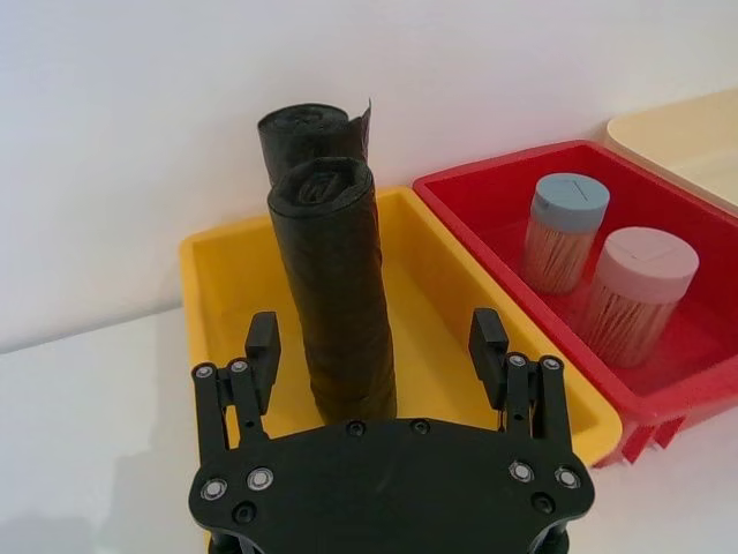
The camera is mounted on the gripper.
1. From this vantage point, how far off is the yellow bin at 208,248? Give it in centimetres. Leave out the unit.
35.1
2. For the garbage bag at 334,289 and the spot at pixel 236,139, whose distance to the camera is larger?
spot at pixel 236,139
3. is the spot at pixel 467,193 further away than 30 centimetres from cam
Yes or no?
yes
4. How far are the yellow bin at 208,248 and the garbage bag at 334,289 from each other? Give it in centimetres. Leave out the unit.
17.6
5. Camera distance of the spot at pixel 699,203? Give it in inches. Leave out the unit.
13.3
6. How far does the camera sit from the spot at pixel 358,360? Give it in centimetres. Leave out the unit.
24.6
